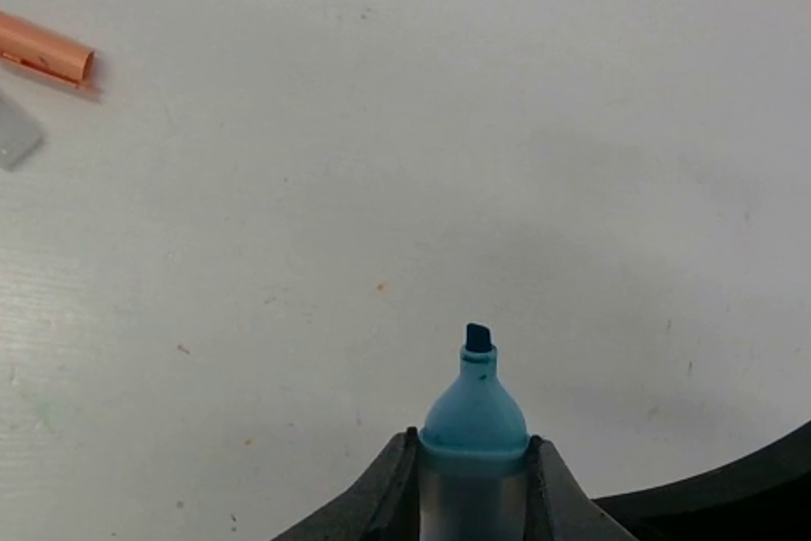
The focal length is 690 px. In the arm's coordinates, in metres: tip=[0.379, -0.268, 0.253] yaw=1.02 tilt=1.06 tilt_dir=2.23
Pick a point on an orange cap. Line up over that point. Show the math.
Orange cap: pixel (23, 43)
Going straight down, the gripper lands at: (479, 453)
Gap right in the picture: about -0.104 m
Gap up in the picture: about 0.166 m
Picture right, in the arm's axes = (cos(yaw), sin(yaw)) = (cos(1.02), sin(1.02)) = (0.523, 0.852)
Picture up, in the arm's axes = (-sin(yaw), cos(yaw)) = (-0.852, 0.523)
Move = gap right * picture right + gap up * picture up = -0.104 * (0.523, 0.852) + 0.166 * (-0.852, 0.523) = (-0.196, -0.002) m
Target = tip + move = (0.379, -0.268) + (-0.196, -0.002) = (0.183, -0.270) m
Distance to move = sqrt((-0.196)^2 + (-0.002)^2) = 0.196 m
Lined up to begin with (within 0.02 m)? 0.196 >= 0.02, so no
